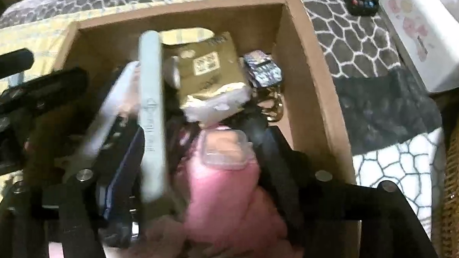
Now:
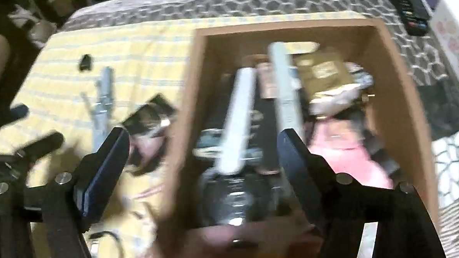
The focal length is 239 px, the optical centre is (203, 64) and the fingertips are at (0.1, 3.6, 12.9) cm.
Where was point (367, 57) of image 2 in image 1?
[279, 44]
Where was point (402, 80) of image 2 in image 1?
[313, 73]
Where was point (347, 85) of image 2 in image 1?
[228, 84]
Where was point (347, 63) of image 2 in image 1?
[253, 53]
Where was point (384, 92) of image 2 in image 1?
[297, 89]
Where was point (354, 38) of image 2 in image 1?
[258, 20]
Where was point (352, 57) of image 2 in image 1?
[263, 45]
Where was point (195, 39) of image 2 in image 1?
[68, 33]
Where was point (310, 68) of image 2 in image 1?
[191, 61]
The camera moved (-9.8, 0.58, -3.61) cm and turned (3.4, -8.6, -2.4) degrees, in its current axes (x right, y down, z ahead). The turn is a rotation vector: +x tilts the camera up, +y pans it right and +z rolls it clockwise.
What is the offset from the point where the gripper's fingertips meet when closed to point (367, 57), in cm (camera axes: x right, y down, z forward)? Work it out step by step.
Match in image 1: (279, 44)
Lens distortion: too large to triangulate
Estimated depth ≈ 25.0 cm
Right of the camera ≈ 20.8 cm
Down from the camera ≈ -0.9 cm
Offset = (right, down, depth) - fingertips = (20.8, -0.9, 25.0) - (0.1, 3.6, 12.9) = (20.7, -4.5, 12.1) cm
Would the fingertips close on that exact spot? no
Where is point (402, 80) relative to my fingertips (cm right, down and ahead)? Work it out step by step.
Match in image 1: (313, 73)
Lens distortion: too large to triangulate
Estimated depth ≈ 17.5 cm
Right of the camera ≈ 19.8 cm
Down from the camera ≈ 1.6 cm
Offset = (right, down, depth) - fingertips = (19.8, 1.6, 17.5) - (0.1, 3.6, 12.9) = (19.7, -2.0, 4.6) cm
Would the fingertips close on that exact spot? no
